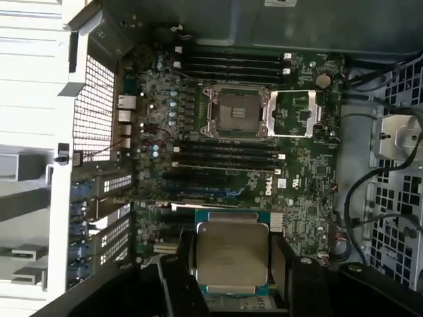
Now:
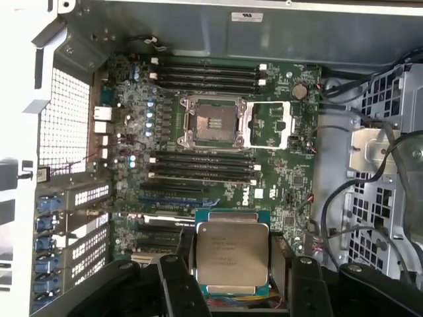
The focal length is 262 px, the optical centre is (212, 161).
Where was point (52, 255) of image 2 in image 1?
[83, 241]
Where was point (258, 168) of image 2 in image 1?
[283, 157]
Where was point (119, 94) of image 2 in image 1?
[141, 84]
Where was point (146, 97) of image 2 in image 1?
[168, 86]
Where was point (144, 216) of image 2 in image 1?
[171, 204]
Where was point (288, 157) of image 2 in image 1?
[311, 147]
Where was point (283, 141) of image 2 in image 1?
[309, 130]
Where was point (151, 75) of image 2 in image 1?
[175, 64]
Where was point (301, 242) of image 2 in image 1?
[325, 232]
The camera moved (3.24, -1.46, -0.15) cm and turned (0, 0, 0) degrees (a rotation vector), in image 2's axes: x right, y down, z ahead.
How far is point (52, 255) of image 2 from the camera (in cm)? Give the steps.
In image 1: (83, 241)
Lens distortion: small
With the camera's turn undone = (83, 241) rotated by (0, 0, 0) degrees = (83, 241)
Parallax in x = 83 - 52 = 31 px
Pixels from centre = 83 - 212 = -129 px
Depth = (focal length × move right - pixels from centre × move ahead) / parallax = (262 × 3.24 - (-129) × (-0.15)) / 31 = (848.88 - 19.35) / 31 = 829.53 / 31 = 26.8 cm
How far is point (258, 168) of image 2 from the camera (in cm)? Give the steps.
In image 1: (283, 157)
Lens distortion: small
With the camera's turn undone = (283, 157) rotated by (0, 0, 0) degrees = (283, 157)
Parallax in x = 283 - 258 = 25 px
Pixels from centre = 283 - 212 = 71 px
Depth = (focal length × move right - pixels from centre × move ahead) / parallax = (262 × 3.24 - 71 × (-0.15)) / 25 = (848.88 - (-10.65)) / 25 = 859.53 / 25 = 34.4 cm
